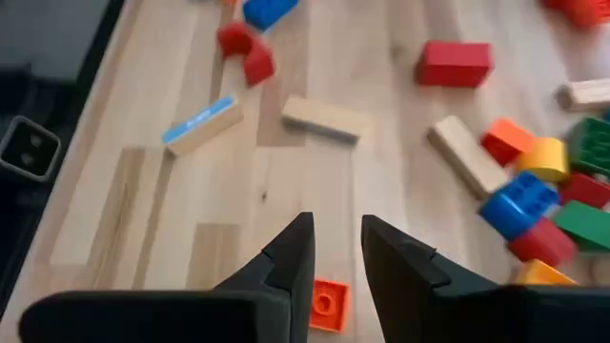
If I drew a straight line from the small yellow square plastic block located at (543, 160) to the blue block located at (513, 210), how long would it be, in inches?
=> 2.1
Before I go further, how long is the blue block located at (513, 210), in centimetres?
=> 5.2
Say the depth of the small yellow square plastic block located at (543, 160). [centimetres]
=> 24.9
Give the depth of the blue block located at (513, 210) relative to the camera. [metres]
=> 0.236
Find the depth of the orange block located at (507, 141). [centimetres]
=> 24.6
